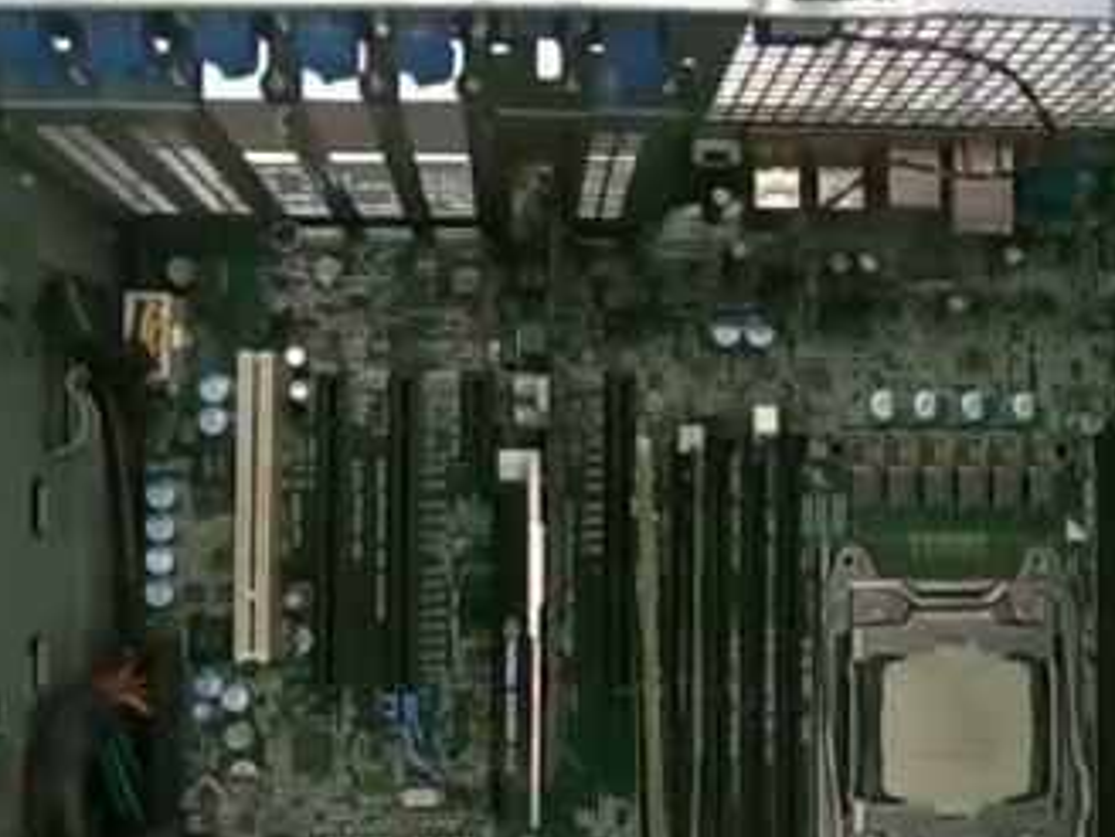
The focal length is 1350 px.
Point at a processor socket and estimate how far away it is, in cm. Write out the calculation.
Pixel: (946, 712)
Edge pixels: (820, 724), (1079, 724)
Size in the image = 1079 - 820 = 259 px
True size ~ 7.5 cm
Distance from the camera = focal length * true size / size in the image = 1350 * 7.5 / 259 = 39.1 cm
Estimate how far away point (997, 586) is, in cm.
38.6
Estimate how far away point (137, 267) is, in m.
0.386
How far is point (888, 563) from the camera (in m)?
0.389
